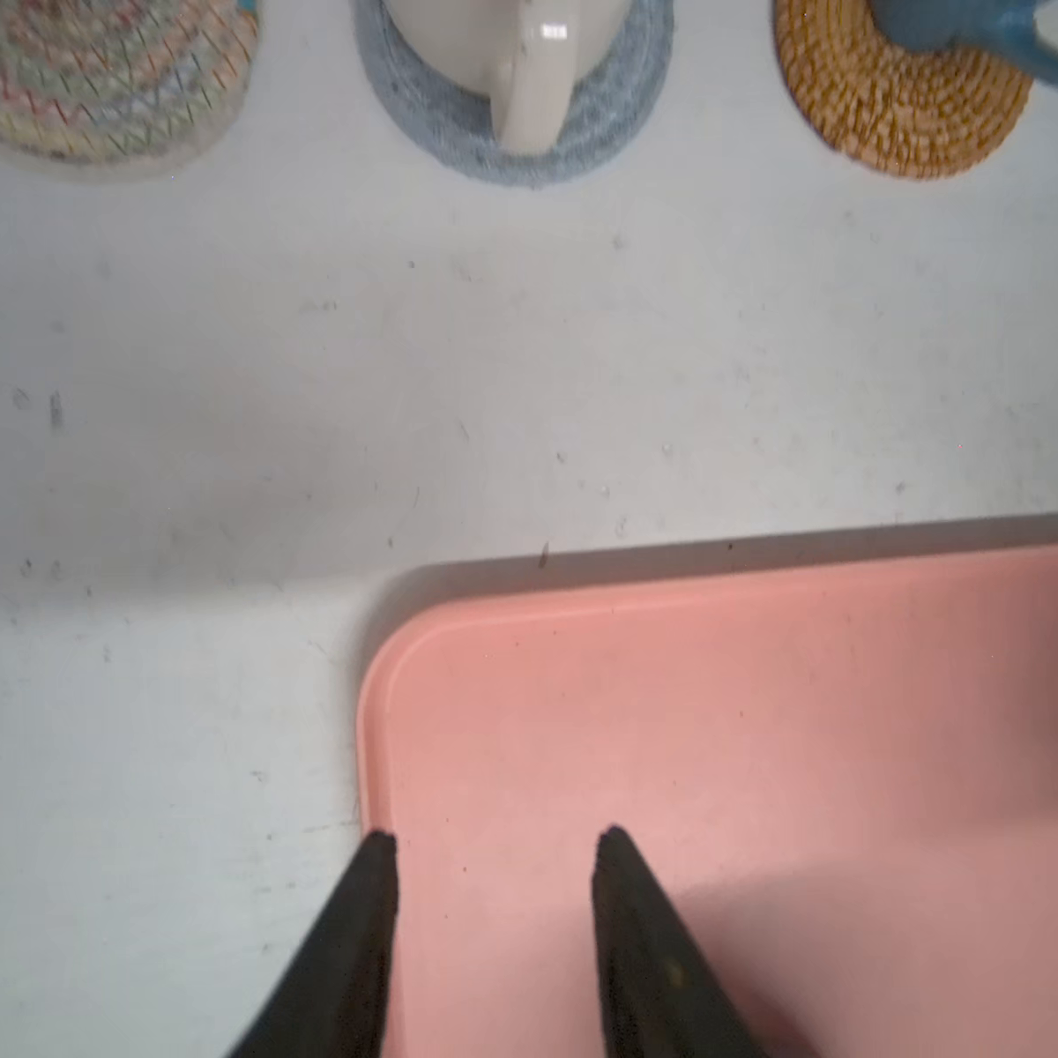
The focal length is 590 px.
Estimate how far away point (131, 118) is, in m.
0.182
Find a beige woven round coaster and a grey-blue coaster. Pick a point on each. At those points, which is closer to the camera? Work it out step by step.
Beige woven round coaster: pixel (916, 115), depth: about 22.1 cm
Grey-blue coaster: pixel (435, 108), depth: about 19.6 cm
Comparison: 19.6 < 22.1
Closer to the camera: grey-blue coaster
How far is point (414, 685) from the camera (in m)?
0.192
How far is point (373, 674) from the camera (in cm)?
18.4
